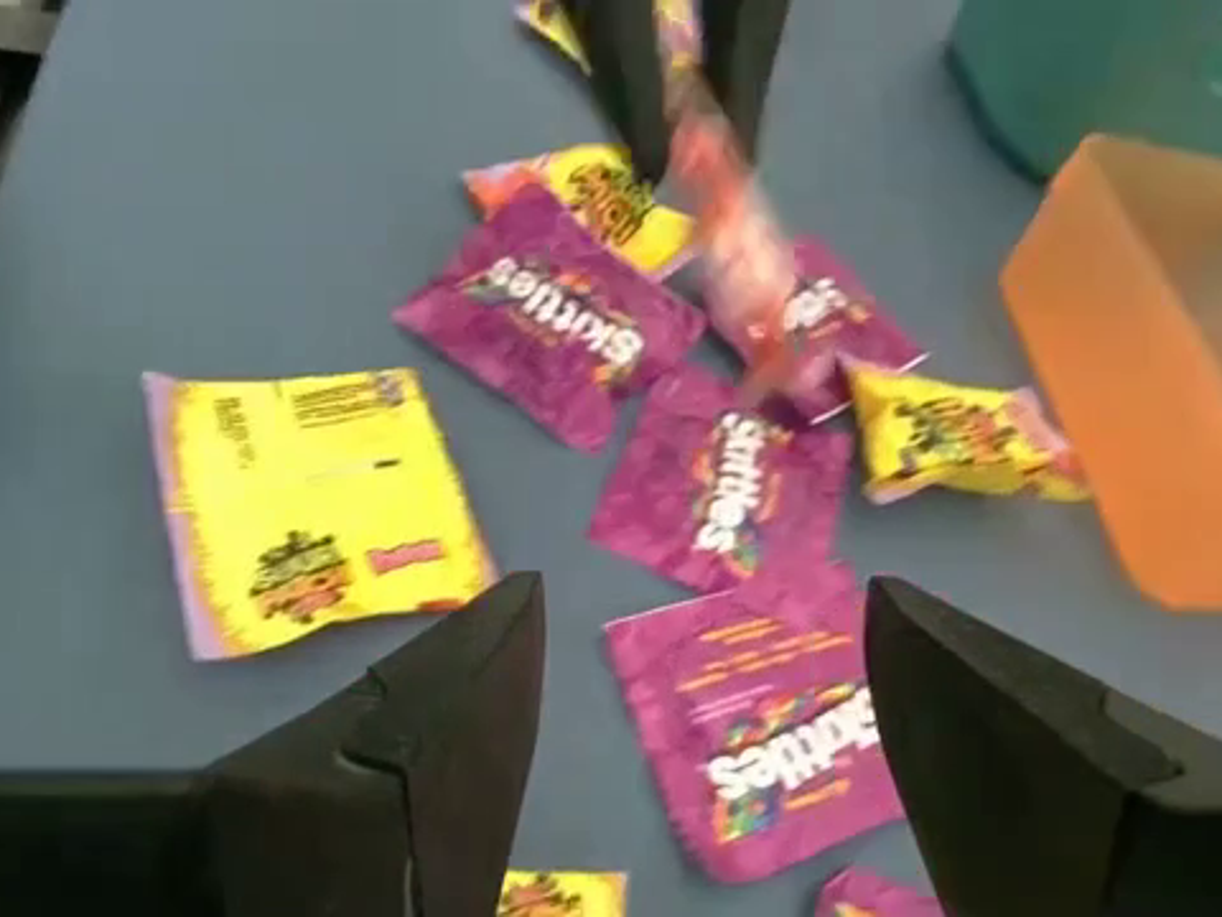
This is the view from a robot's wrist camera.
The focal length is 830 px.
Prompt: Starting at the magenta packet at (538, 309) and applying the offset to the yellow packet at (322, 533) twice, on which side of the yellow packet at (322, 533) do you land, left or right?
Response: Left

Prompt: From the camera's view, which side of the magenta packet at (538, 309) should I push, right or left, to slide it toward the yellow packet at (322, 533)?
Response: Right

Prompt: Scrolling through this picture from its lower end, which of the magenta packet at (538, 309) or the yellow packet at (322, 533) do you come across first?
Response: The yellow packet

